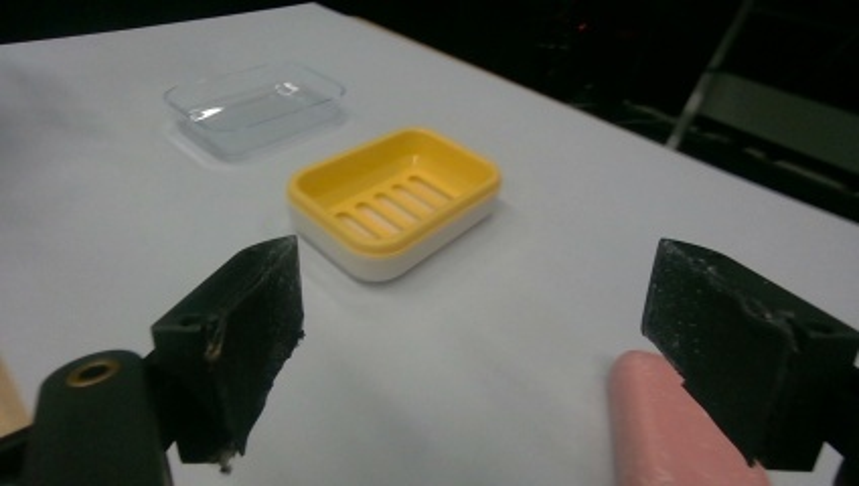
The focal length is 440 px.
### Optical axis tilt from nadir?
48°.

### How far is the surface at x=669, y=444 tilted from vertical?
82°.

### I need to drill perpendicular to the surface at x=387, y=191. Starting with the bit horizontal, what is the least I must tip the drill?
83°.

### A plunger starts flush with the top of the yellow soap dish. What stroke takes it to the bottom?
2.6 centimeters.

